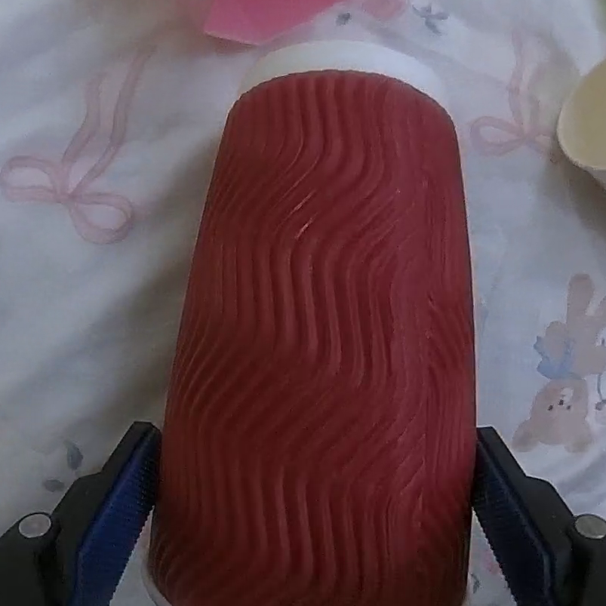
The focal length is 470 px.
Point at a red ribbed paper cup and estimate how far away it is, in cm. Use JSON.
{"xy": [315, 515], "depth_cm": 7.4}
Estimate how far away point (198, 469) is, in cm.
8.1
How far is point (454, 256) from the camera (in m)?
0.096
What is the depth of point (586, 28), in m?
0.168
